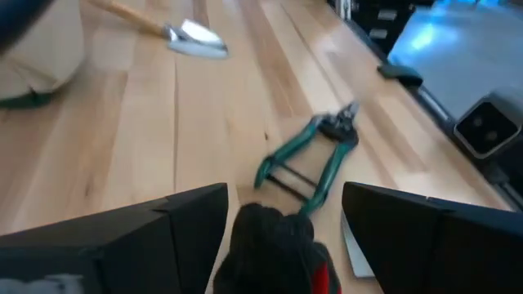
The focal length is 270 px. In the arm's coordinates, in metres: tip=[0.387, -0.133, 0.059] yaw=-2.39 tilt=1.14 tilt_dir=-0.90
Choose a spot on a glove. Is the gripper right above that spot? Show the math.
Glove: pixel (278, 253)
Where the gripper would land: (276, 223)
Offset right in the image ≈ 0.000 m
Offset up in the image ≈ -0.016 m
Image right, in the arm's axes = (cos(yaw), sin(yaw)) = (cos(-2.39), sin(-2.39)) = (-0.731, -0.683)
Image up, in the arm's axes = (-sin(yaw), cos(yaw)) = (0.683, -0.731)
Move = offset right · image right + offset up · image up = 0.000 · (-0.731, -0.683) + (-0.016) · (0.683, -0.731) = (-0.011, 0.012) m
Goal = tip + move = (0.387, -0.133) + (-0.011, 0.012) = (0.376, -0.121) m
Length of the move = √((-0.011)² + 0.012²) = 0.016 m
Lined up (within 0.02 m)? 0.016 < 0.02, so yes
